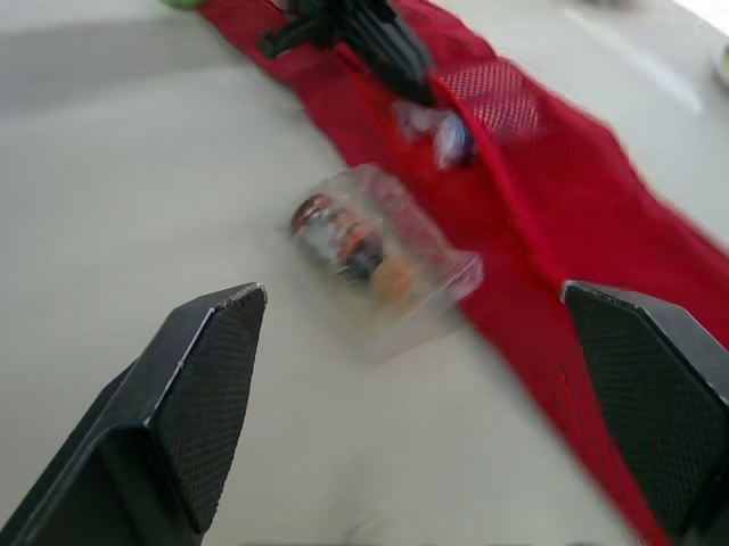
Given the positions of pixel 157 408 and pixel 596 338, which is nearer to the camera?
pixel 157 408

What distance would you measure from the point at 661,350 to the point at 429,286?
0.139m

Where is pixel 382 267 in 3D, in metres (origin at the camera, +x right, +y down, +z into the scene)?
(0.007, -0.002, 0.201)

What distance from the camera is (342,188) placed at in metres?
0.217

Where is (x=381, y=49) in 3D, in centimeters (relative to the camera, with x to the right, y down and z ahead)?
(0.9, -12.5, 25.0)

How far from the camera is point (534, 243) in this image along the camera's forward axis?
0.225 meters

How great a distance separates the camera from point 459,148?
0.250 meters

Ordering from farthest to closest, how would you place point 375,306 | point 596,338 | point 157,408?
1. point 375,306
2. point 596,338
3. point 157,408

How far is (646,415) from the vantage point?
0.071 metres

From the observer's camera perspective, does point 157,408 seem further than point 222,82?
No

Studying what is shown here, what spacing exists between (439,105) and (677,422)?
0.744 ft

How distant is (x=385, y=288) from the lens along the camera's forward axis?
0.201 metres

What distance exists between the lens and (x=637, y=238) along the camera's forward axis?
0.801ft

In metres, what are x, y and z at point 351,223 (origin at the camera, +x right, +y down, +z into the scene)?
(-0.007, -0.022, 0.202)

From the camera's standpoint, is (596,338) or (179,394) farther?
(596,338)

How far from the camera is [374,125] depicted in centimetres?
27.0

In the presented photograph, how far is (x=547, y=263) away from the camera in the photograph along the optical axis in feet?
0.723

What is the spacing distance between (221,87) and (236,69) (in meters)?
0.022

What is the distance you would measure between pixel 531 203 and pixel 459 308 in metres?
0.086

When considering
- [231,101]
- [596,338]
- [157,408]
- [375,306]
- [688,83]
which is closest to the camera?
[157,408]

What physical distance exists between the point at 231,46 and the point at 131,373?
0.302 meters

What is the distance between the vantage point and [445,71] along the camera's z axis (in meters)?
0.259

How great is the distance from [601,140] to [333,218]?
7.08 inches
